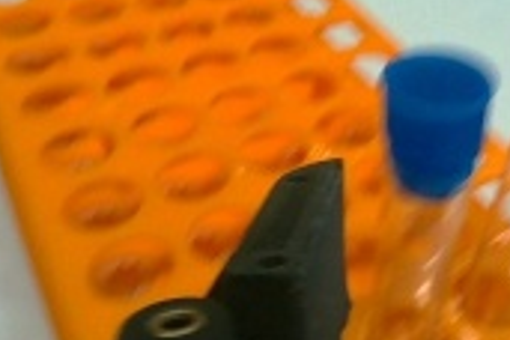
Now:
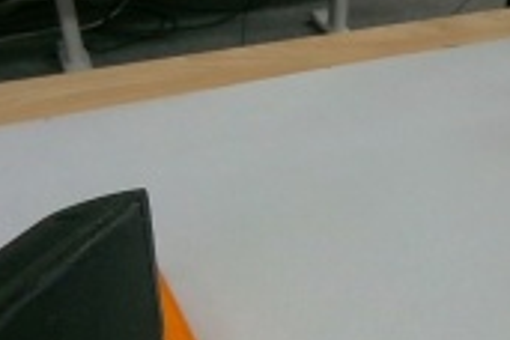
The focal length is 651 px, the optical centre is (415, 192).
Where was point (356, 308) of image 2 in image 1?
[446, 16]
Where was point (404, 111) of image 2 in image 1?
out of view
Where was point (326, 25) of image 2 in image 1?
out of view
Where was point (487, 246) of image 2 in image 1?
out of view
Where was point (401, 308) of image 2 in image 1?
[487, 18]
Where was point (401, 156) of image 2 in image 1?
out of view
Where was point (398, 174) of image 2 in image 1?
out of view
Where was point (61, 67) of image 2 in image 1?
out of view
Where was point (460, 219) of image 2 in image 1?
out of view
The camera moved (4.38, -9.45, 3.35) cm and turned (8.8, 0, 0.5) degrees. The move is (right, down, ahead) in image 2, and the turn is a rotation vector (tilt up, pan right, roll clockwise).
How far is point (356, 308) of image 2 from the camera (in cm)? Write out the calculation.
In image 1: (446, 16)
Lens distortion: small
Corrected for the turn = (446, 16) rotated by (-8.8, 0, -0.5) degrees = (444, 120)
Disparity in y = 120 - 308 = -188 px
Pixels from centre = 120 - 192 = -72 px
Depth = (focal length * move down - pixels from centre * move ahead) / disparity = (651 * (-9.45) - (-72) * 3.35) / (-188) = (-6151.95 - (-241.2)) / (-188) = -5910.75 / (-188) = 31.4 cm
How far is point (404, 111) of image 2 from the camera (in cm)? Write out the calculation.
In image 1: out of view, so can't triangulate
Depth by eye: about 46.9 cm
